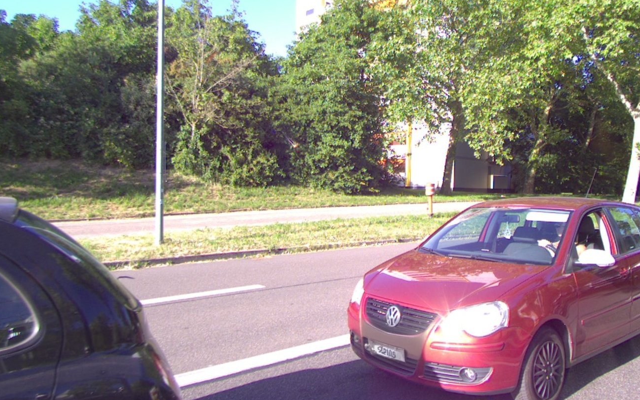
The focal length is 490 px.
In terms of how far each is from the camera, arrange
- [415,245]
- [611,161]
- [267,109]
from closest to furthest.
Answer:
[415,245] < [267,109] < [611,161]

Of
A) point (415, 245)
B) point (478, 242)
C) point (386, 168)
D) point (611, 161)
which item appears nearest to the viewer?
point (415, 245)

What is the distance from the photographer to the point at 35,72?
2261 cm

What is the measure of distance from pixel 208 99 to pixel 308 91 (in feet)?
19.7

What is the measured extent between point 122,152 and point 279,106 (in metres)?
7.54

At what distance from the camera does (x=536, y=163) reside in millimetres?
37293

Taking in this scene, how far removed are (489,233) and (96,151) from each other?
62.3ft

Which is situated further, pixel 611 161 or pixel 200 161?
pixel 611 161

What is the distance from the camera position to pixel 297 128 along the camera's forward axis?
79.1 ft

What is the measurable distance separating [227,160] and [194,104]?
8.92 feet

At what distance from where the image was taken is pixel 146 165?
21.3 metres

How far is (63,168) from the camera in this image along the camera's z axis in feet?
63.0

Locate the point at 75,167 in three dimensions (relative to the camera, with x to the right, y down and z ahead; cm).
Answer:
(-958, -123, 1957)

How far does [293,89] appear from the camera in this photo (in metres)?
25.4

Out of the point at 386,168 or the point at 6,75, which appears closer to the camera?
the point at 6,75

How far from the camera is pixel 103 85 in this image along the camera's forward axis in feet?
72.4

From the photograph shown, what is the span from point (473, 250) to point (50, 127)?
19500 mm

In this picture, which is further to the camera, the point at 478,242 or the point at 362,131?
the point at 362,131

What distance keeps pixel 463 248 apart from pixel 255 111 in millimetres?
20480

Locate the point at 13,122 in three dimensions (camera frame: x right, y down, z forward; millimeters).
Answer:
(-11738, -2843, 19175)

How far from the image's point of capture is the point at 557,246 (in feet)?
13.0

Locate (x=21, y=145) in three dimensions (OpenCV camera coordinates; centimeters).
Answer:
(-1166, -204, 1956)

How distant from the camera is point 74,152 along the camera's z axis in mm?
20571
